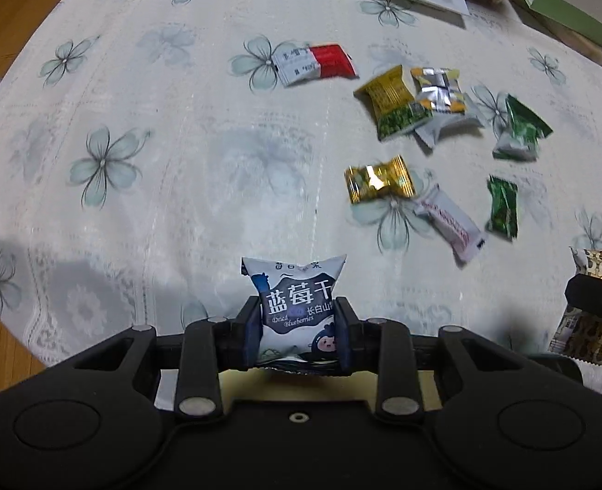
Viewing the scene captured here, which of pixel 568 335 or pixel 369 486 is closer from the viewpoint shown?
pixel 369 486

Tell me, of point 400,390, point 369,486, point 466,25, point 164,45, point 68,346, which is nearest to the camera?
point 369,486

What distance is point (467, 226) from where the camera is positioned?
0.259 metres

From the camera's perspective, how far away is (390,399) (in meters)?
0.065

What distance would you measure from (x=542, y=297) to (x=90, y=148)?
0.439 m

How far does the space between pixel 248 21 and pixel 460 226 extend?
0.303 meters

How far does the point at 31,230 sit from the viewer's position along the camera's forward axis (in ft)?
0.792

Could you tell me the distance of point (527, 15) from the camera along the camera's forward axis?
39.4 cm

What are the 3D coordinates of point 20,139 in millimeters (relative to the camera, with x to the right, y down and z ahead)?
(-298, -106, 263)

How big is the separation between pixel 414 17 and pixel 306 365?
16.46 inches

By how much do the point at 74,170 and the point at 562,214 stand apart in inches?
19.05

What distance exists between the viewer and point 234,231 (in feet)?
0.839

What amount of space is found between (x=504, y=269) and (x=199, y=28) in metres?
0.392

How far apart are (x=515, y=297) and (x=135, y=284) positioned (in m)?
0.316

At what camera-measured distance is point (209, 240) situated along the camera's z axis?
0.252m

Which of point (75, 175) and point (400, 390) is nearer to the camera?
point (400, 390)

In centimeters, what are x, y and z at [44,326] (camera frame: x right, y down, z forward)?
(-24.2, 8.1, 25.3)

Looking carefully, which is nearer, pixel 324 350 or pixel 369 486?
pixel 369 486

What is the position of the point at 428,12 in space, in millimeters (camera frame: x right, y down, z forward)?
(169, -301, 355)

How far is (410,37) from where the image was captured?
334 millimetres

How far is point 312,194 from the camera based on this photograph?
0.269m

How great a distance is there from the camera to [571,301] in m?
0.141

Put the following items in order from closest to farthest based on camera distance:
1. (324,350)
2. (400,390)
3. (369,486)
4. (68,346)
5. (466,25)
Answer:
(369,486), (400,390), (324,350), (68,346), (466,25)
